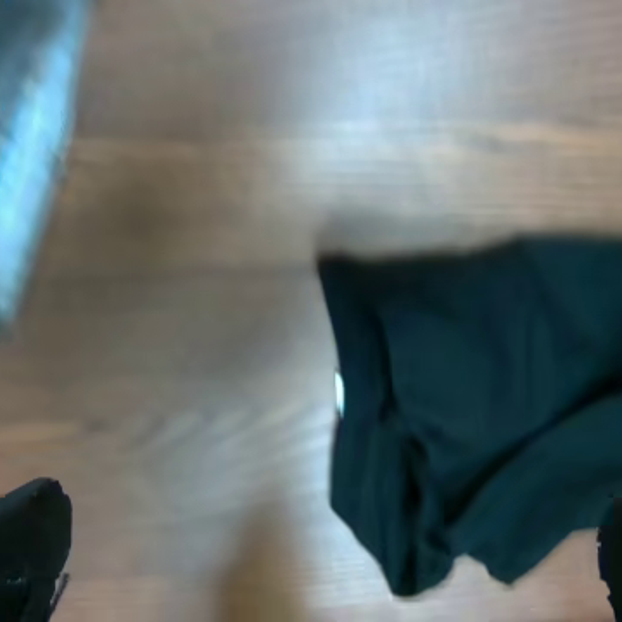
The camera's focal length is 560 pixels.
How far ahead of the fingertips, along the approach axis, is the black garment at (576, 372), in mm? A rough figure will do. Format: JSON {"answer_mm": 221}
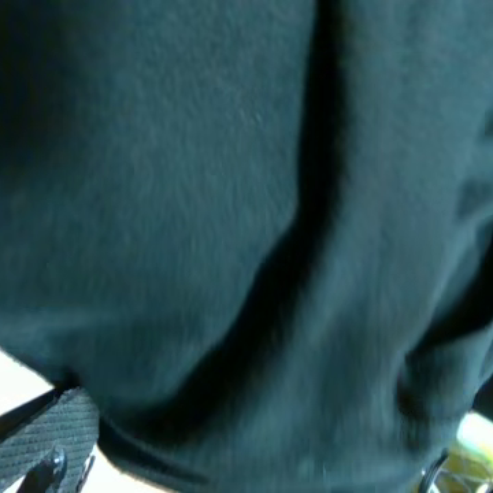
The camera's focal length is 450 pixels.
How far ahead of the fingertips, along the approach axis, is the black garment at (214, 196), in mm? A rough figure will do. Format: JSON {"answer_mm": 15}
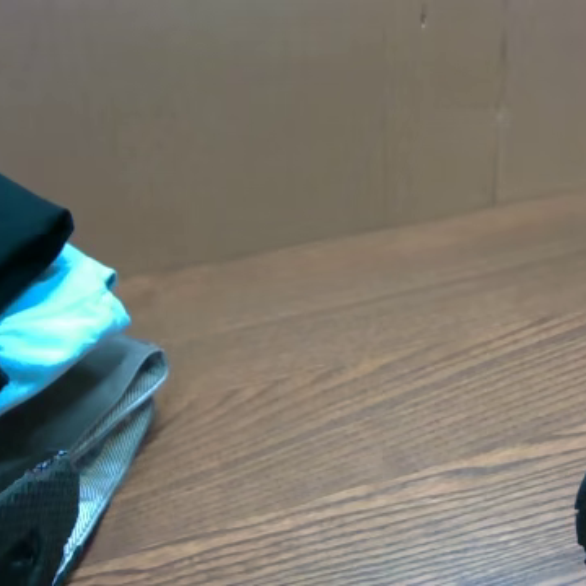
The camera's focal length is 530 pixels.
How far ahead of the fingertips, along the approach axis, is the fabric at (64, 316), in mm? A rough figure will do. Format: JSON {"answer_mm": 161}
